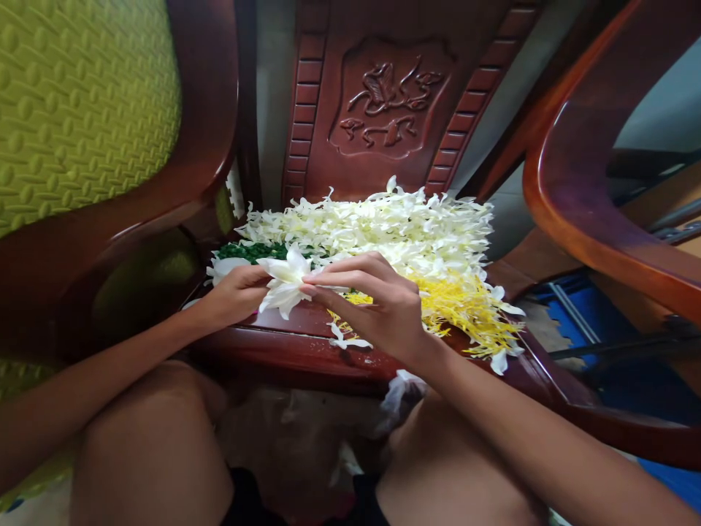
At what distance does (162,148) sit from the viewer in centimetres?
38.0

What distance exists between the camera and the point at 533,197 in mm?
519

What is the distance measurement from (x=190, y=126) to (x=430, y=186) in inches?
21.94

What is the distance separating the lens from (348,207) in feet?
1.832

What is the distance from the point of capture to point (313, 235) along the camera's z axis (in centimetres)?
56.5

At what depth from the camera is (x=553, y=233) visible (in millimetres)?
469

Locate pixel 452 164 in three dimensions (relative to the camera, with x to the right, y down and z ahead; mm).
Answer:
(219, -292, 585)

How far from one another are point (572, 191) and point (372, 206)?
13.16 inches

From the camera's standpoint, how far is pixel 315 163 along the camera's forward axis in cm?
54.9

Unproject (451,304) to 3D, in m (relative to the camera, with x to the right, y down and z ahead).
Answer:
(0.164, 0.094, 0.445)

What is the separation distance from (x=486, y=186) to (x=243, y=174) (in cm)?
61.2

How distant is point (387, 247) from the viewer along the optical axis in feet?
1.835

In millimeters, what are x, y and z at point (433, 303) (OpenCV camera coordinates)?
(136, 93, 441)

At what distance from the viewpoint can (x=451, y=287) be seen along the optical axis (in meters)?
0.468

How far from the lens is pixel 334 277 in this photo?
18.0cm
